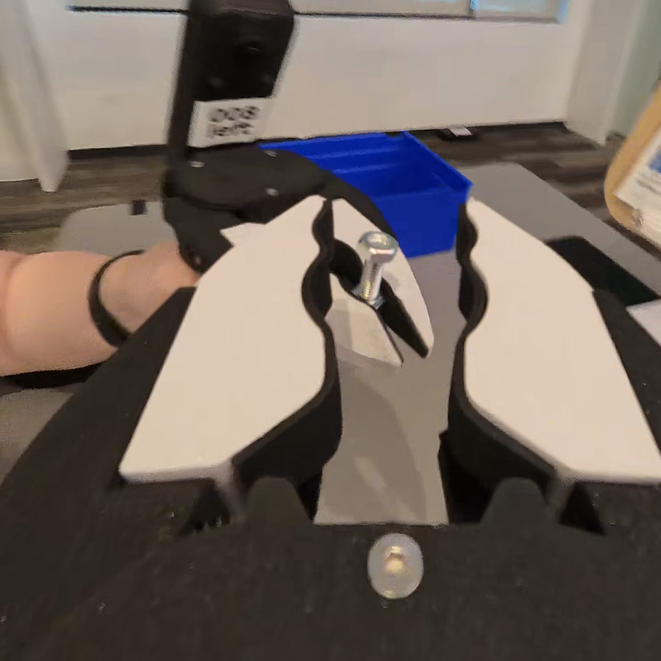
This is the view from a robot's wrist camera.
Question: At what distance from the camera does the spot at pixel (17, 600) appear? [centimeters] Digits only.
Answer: 6.1

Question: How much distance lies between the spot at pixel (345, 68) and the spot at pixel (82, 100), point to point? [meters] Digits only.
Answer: 1.455

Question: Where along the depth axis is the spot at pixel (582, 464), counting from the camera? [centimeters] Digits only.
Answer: 6.3

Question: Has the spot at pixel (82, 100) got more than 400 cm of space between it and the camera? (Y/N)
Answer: N

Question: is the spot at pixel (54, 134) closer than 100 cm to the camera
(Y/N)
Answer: N

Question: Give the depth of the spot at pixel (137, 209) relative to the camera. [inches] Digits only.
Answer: 28.5

